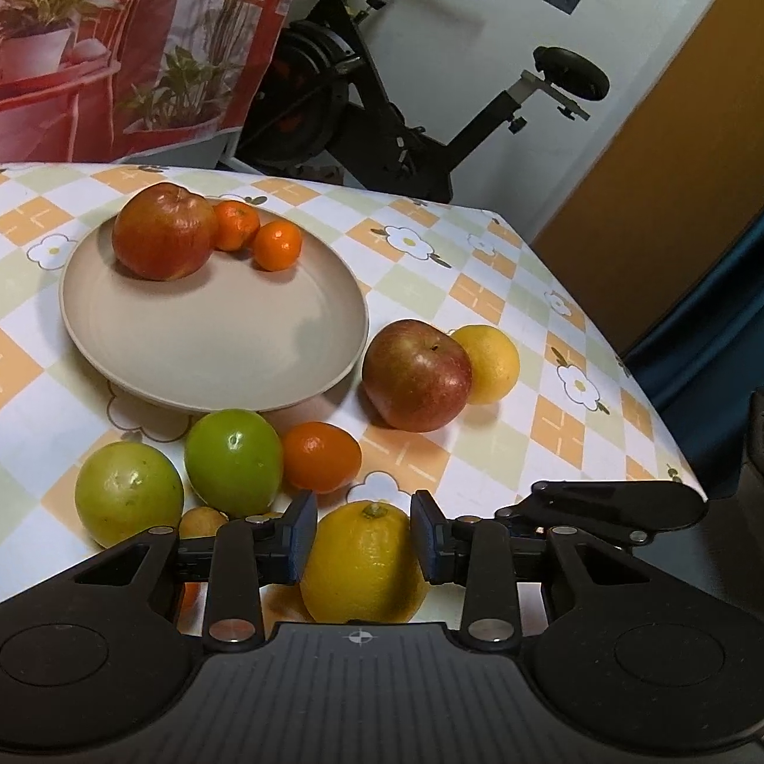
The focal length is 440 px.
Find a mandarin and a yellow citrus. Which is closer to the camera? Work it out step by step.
Mandarin: pixel (319, 455), depth ≈ 20.9 cm
Yellow citrus: pixel (491, 364), depth ≈ 27.9 cm
Compare the depths: 20.9 < 27.9
Answer: mandarin
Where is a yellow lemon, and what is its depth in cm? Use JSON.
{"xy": [364, 565], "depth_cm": 14.2}
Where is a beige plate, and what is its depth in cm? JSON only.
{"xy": [205, 354], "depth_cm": 24.8}
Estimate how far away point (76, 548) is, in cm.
16.1
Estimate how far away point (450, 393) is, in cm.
24.6
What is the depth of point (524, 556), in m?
0.095
